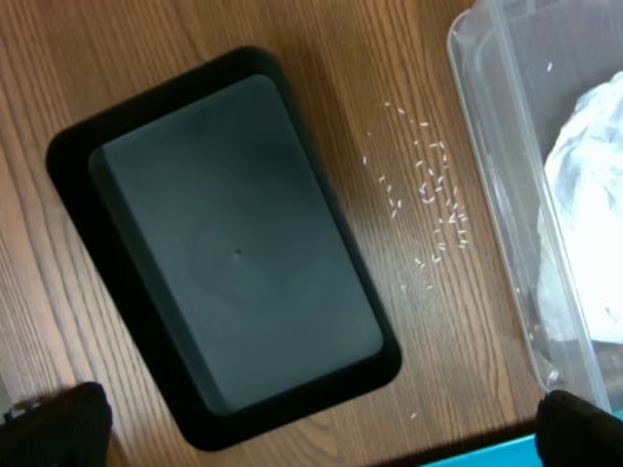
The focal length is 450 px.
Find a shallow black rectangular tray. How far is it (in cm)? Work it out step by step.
Position in the image: (218, 420)
Edge pixels: (151, 89), (296, 418)
Size in pixels = sqrt((296 - 151)^2 + (418 - 89)^2) = 360 px
Actual size ≈ 28.8 cm
Depth = focal length * actual size / size in pixels = 450 * 28.8 / 360 = 36.0 cm
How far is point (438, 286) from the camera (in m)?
0.375
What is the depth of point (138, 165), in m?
0.361
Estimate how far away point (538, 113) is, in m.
0.347
